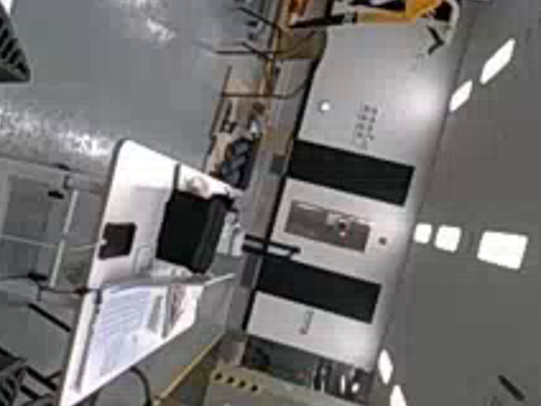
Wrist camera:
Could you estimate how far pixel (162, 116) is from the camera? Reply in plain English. The camera is 3.30m from pixel (162, 116).
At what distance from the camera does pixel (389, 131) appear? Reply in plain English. 9.30m.
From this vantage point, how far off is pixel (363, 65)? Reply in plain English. 9.22m, roughly.
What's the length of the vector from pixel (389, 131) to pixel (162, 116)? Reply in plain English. They're about 6.57m apart.
